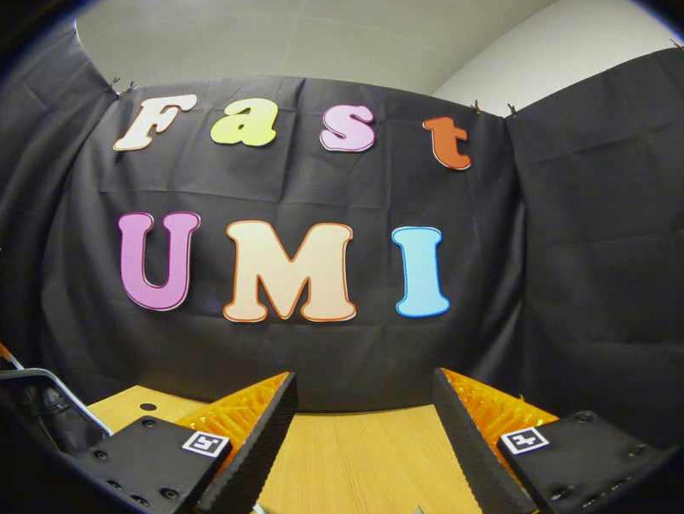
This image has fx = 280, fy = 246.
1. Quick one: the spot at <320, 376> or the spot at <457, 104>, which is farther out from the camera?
The spot at <457, 104>
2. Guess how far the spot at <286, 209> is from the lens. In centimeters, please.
Approximately 75.6 centimeters
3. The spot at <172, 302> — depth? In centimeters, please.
Approximately 63.7 centimeters
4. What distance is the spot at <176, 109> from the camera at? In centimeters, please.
Approximately 73.4 centimeters
